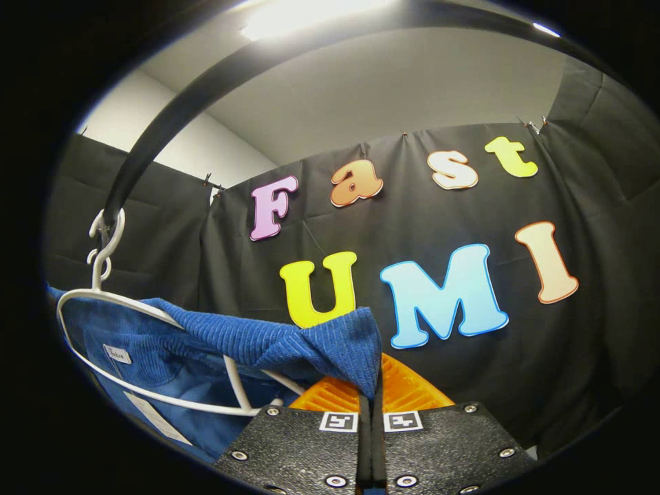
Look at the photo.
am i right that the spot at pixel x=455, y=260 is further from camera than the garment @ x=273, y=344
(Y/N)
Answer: Y.
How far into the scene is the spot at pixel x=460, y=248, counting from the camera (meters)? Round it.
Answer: 0.60 m.
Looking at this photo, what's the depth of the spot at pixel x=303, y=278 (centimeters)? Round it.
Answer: Maybe 80 cm.
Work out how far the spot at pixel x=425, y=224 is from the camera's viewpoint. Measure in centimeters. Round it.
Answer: Estimated at 68 cm.
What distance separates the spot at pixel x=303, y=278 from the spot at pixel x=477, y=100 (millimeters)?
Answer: Approximately 2545 mm.
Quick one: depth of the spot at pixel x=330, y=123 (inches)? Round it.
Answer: Estimated at 82 in.
